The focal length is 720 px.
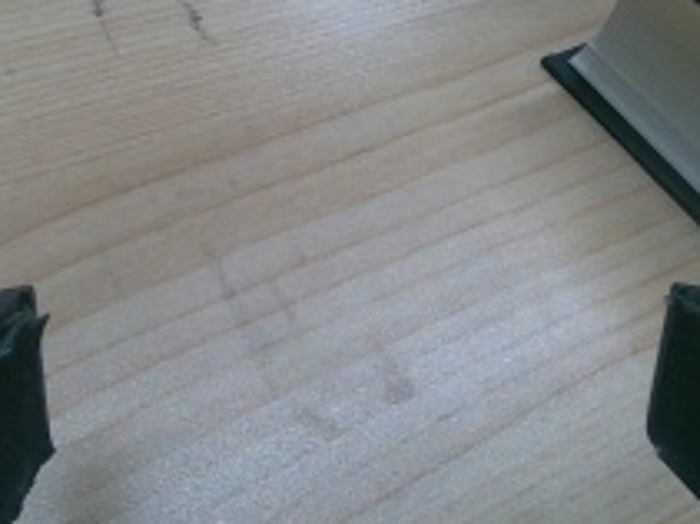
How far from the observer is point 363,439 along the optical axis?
126 millimetres

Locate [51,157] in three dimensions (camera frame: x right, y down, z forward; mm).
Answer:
(-63, -22, 146)

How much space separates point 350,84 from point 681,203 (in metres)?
0.077

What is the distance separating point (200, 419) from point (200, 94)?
0.076 m

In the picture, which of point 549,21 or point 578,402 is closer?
point 578,402

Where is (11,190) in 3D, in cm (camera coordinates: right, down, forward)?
(-6.9, -1.5, 14.1)

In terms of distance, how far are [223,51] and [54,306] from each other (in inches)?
2.93

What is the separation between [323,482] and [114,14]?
12.0cm

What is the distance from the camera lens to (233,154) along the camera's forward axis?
154mm

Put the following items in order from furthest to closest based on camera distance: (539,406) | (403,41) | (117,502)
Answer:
(403,41), (539,406), (117,502)

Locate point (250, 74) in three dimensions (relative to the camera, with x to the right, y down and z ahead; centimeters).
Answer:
(-2.3, -4.3, 16.6)

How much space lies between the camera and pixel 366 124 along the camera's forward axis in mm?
163

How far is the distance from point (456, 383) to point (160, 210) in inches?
2.64

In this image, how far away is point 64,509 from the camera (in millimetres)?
112

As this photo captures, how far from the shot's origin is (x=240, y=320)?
0.134 m

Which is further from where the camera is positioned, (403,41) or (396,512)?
(403,41)

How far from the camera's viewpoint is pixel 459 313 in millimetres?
142

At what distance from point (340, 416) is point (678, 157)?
0.095 m

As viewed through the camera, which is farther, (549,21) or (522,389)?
(549,21)

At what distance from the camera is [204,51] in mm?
168

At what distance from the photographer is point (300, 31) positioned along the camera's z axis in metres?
0.176

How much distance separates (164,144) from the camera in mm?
152

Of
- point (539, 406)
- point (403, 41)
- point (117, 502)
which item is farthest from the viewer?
point (403, 41)
